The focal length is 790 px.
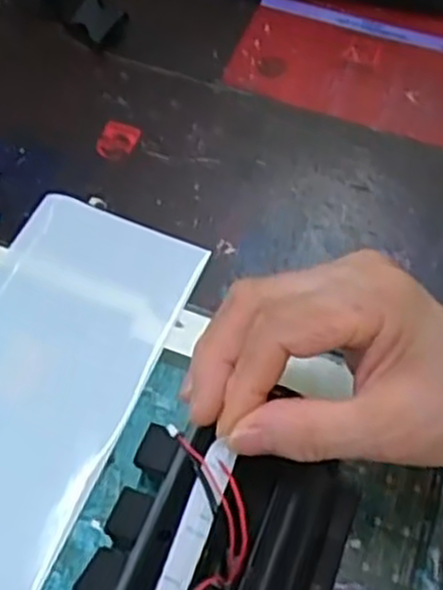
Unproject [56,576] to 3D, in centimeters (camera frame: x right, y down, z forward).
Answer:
(-7.0, 11.9, 35.5)

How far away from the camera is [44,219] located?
0.440 meters

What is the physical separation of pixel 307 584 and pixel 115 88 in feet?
1.039

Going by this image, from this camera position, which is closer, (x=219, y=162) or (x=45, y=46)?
(x=219, y=162)

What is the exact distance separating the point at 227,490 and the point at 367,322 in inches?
3.24

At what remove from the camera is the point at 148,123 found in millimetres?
483

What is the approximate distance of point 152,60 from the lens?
0.510 meters

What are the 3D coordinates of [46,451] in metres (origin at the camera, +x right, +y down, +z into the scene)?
(-0.081, 0.071, 0.381)

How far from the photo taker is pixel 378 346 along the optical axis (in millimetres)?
290

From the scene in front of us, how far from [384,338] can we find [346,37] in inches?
11.94

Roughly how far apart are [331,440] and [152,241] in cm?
18.3

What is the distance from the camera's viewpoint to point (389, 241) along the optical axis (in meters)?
0.435

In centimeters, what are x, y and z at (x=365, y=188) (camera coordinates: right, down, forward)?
(8.5, -6.3, 45.5)

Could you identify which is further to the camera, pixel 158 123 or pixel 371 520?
pixel 158 123

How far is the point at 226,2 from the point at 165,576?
40.0 cm

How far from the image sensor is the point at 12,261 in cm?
42.8

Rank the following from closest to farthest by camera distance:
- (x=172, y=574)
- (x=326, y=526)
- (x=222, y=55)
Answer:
(x=172, y=574) → (x=326, y=526) → (x=222, y=55)

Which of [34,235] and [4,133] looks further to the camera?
[4,133]

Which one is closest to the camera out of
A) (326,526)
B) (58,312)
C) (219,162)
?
(326,526)

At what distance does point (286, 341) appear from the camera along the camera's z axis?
0.956ft

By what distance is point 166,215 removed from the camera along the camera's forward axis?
44.5cm

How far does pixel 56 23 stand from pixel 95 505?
0.323 metres

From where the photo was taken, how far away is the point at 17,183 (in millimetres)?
458
